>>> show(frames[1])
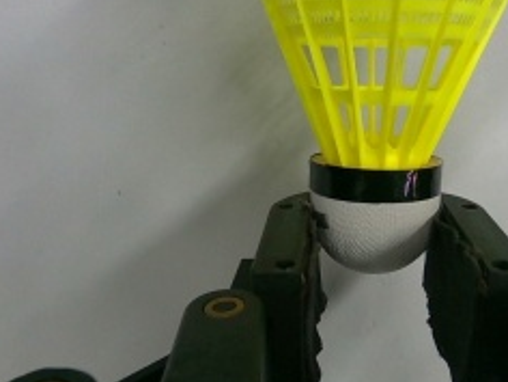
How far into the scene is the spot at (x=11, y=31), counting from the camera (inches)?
5.2 inches
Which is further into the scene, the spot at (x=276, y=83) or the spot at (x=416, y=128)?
The spot at (x=276, y=83)
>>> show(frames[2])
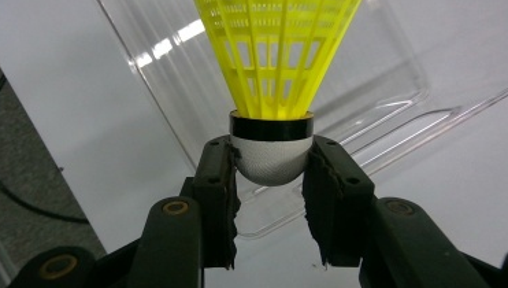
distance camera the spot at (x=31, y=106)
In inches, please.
7.3 inches
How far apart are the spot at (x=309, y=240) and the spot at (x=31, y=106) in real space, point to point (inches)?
8.0 inches
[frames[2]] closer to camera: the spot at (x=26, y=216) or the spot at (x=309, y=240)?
The spot at (x=309, y=240)
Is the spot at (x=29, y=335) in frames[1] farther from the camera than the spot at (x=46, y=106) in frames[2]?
Nope
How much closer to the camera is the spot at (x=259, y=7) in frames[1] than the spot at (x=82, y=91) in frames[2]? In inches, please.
2.2 inches
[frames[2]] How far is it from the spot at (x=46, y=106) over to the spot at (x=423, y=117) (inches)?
9.9 inches
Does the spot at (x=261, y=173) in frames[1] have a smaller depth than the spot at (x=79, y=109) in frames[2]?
Yep
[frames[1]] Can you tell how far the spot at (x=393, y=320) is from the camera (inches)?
5.0 inches
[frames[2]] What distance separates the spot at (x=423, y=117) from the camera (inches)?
8.1 inches
